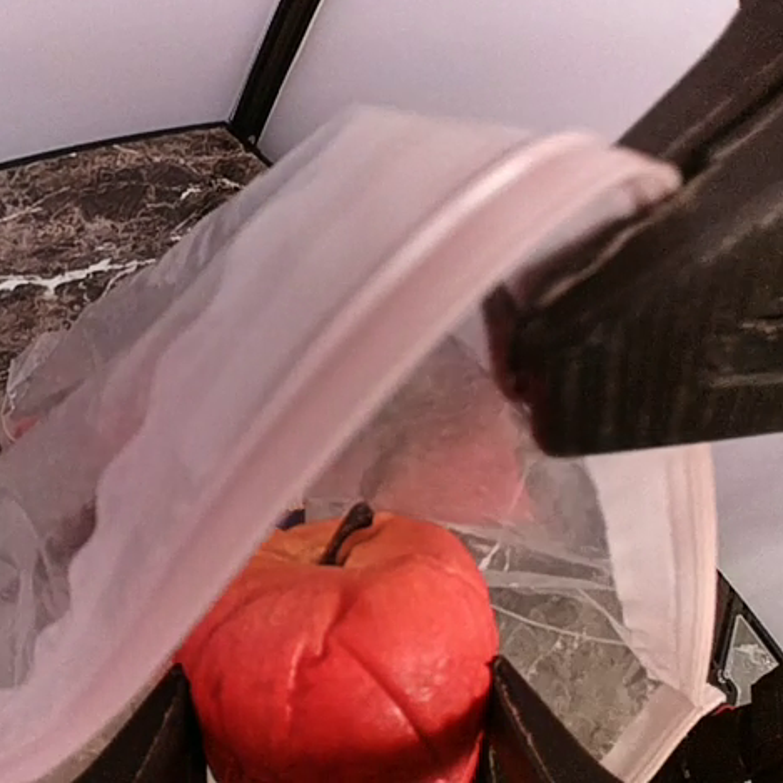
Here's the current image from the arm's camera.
The red apple: how far above or below the gripper axis, as the wrist camera sees it?
(A) 2.3 centimetres up
(B) 2.3 centimetres down
=> A
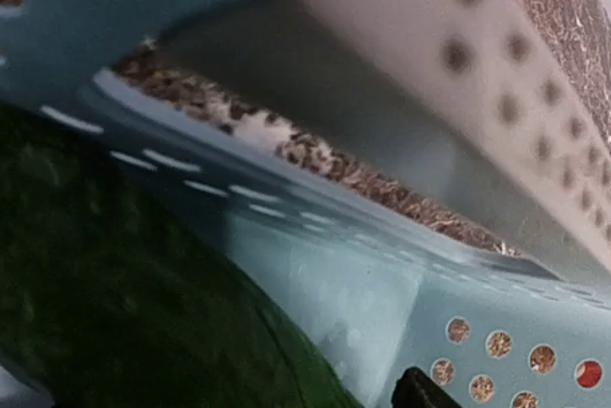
The cucumber at [67, 272]: how far above or below the gripper axis, as the wrist camera sees it?
(A) 4.3 centimetres down
(B) 4.3 centimetres up
=> B
